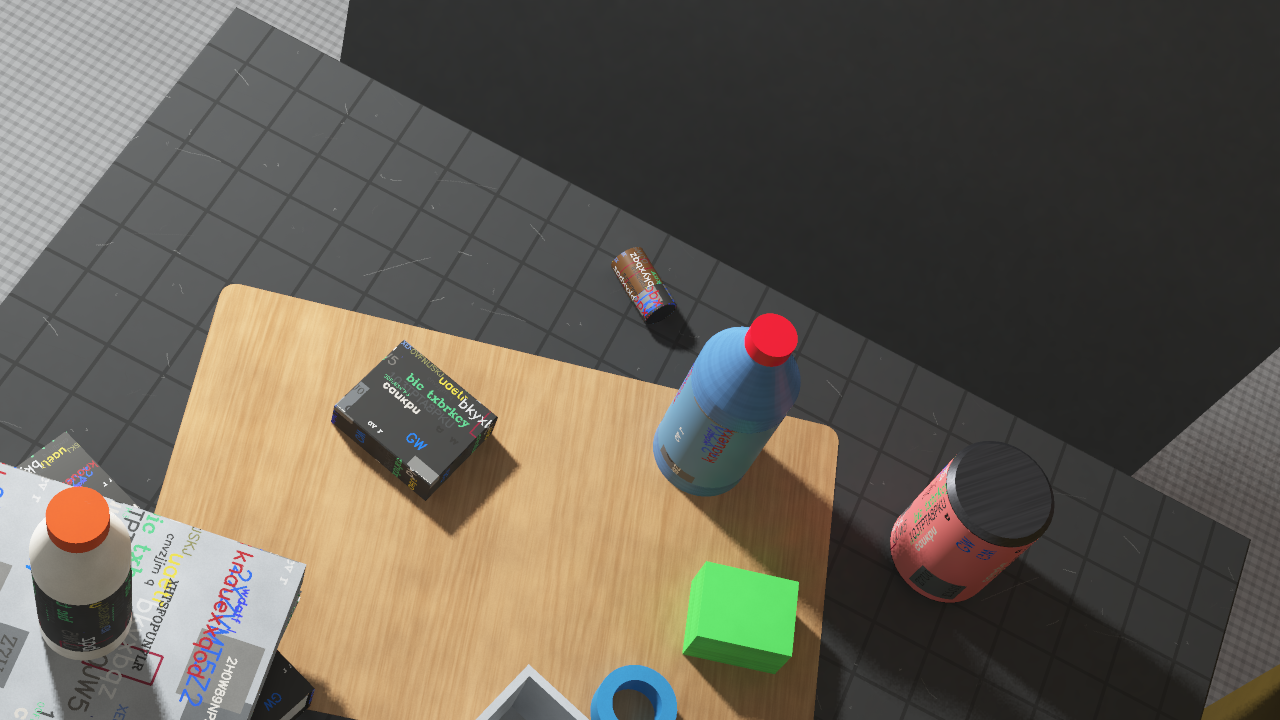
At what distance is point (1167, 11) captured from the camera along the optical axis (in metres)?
1.28

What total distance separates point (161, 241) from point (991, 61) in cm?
63.6

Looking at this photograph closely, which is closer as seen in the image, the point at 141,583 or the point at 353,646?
the point at 141,583

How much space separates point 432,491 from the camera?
1.17m

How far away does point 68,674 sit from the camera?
98.6cm

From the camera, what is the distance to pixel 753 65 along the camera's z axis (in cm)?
149.9

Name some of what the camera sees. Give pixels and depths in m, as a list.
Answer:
- block (741, 618): 1.145 m
- box (414, 419): 1.167 m

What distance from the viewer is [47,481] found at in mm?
1034

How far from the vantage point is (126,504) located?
1040 millimetres

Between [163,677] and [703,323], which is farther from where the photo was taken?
[703,323]

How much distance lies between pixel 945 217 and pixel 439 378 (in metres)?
0.55

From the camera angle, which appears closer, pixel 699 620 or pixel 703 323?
pixel 699 620

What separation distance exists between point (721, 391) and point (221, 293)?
0.35 metres

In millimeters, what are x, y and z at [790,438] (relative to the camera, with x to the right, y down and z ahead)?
(105, 55, 1258)

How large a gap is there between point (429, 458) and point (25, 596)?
0.878 feet

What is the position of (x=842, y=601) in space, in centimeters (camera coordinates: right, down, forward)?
(13.6, 16.2, 120.9)

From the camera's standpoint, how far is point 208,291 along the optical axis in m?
1.20

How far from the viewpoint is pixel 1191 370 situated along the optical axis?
61.81 inches
